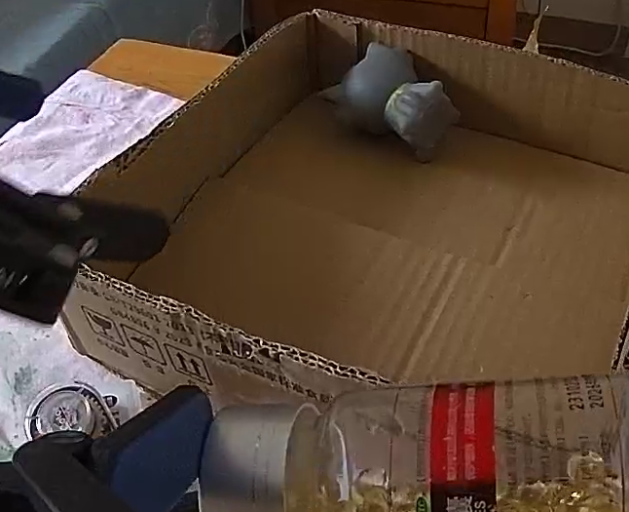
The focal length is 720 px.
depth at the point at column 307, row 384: 0.257 meters
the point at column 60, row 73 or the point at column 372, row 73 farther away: The point at column 60, row 73
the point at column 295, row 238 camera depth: 0.381 meters
